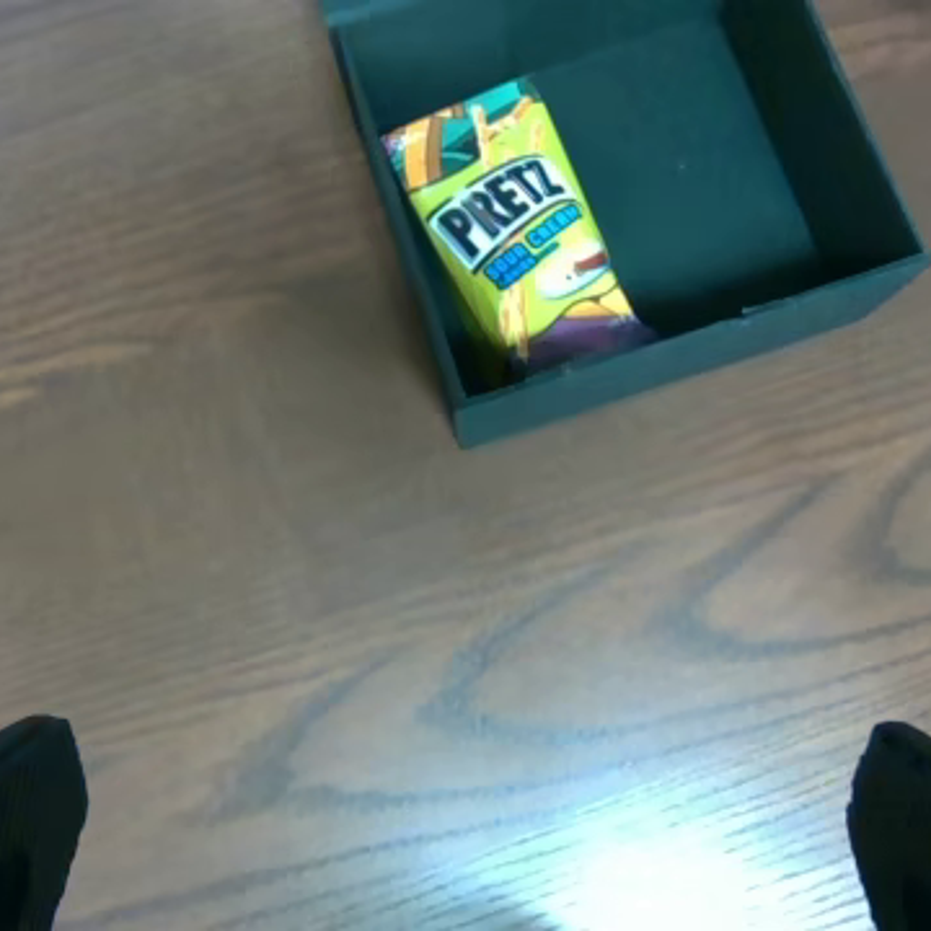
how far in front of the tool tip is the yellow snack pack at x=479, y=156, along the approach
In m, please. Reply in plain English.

To be level with the yellow snack pack at x=479, y=156, the gripper must still advance 0.347m.

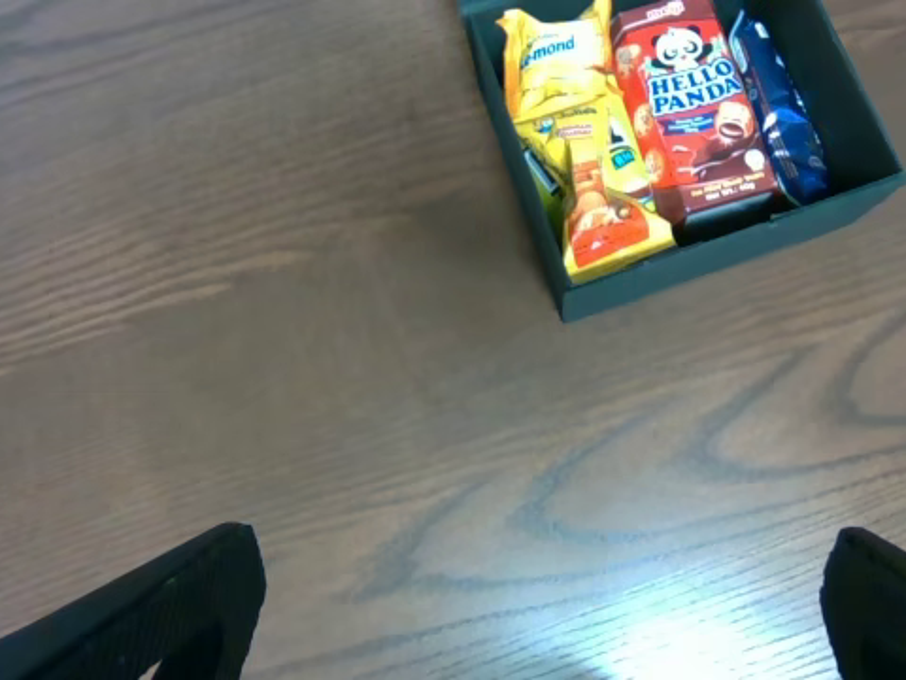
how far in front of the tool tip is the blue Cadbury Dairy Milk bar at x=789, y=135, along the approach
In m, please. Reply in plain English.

To be level with the blue Cadbury Dairy Milk bar at x=789, y=135, the gripper must still advance 0.329m.

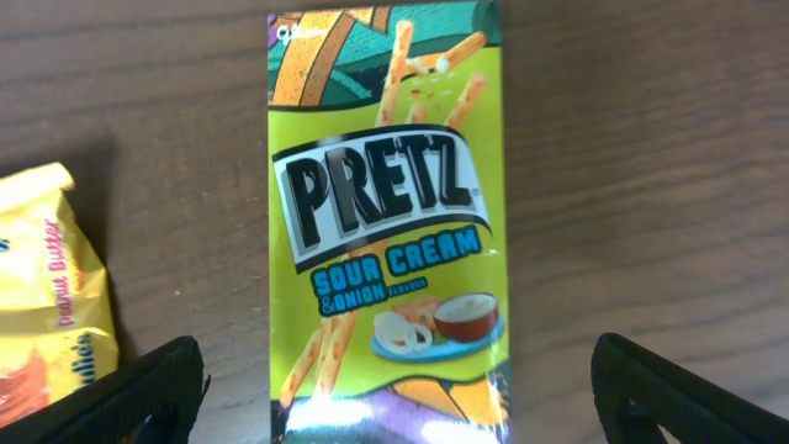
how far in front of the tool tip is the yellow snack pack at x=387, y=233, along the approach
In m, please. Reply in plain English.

To be level with the yellow snack pack at x=387, y=233, the gripper must still advance 0.038m.

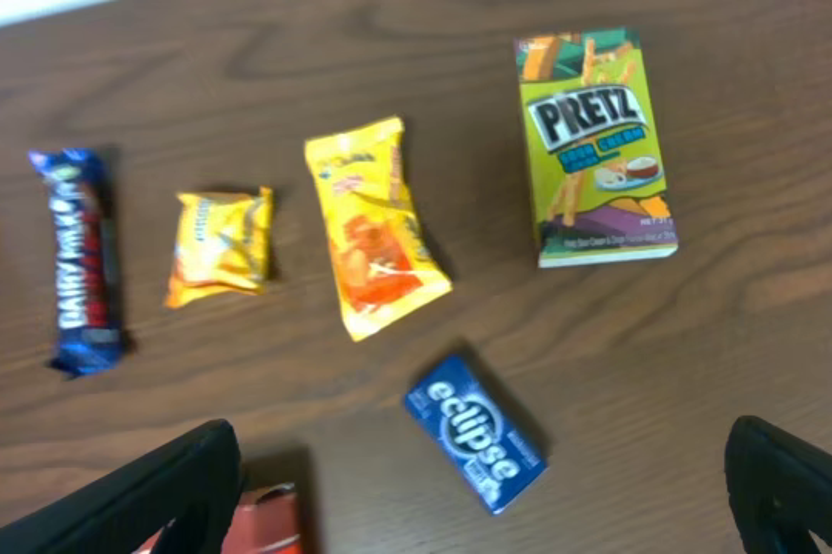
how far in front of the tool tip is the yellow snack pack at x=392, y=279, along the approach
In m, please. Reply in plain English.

To be level with the yellow snack pack at x=392, y=279, the gripper must still advance 0.182m.

